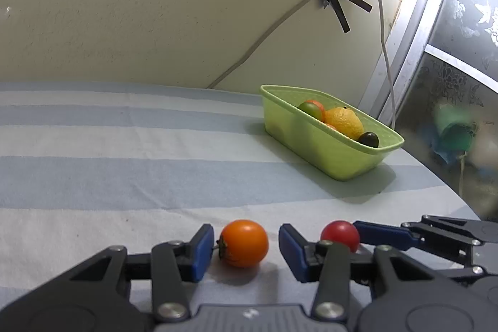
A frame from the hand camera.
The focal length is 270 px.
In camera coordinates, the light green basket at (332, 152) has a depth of 10.4 inches.
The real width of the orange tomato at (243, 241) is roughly 1.1 inches.
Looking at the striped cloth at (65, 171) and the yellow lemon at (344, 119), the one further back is the yellow lemon.
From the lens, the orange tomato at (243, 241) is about 5.7 inches away.
